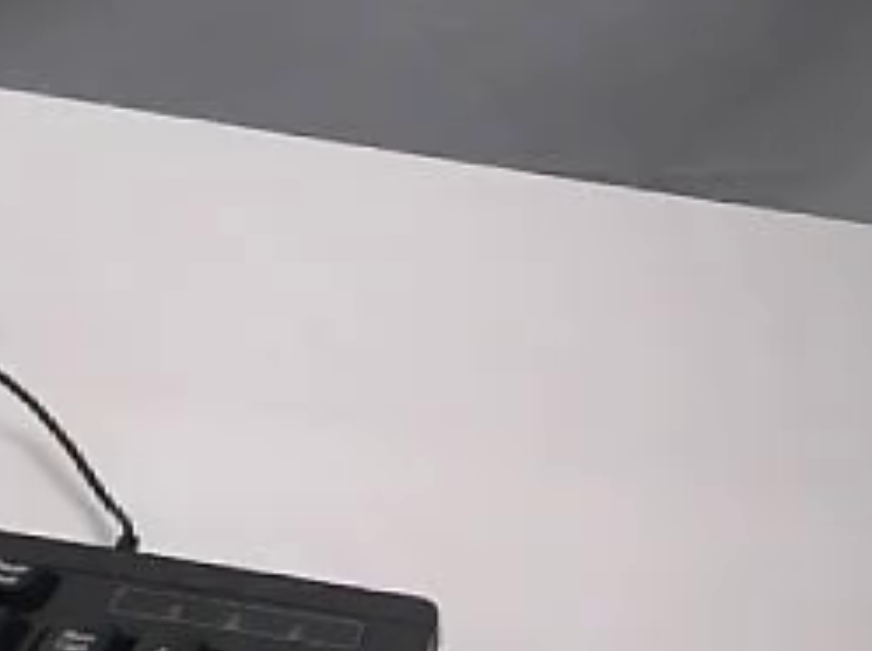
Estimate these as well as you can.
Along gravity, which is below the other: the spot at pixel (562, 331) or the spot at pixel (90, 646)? the spot at pixel (562, 331)
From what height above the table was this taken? 26.4 cm
